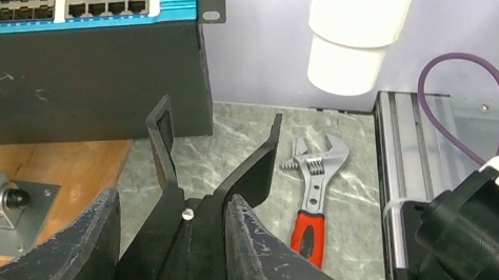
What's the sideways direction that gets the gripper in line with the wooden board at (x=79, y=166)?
left

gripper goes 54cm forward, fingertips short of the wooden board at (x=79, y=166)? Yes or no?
no

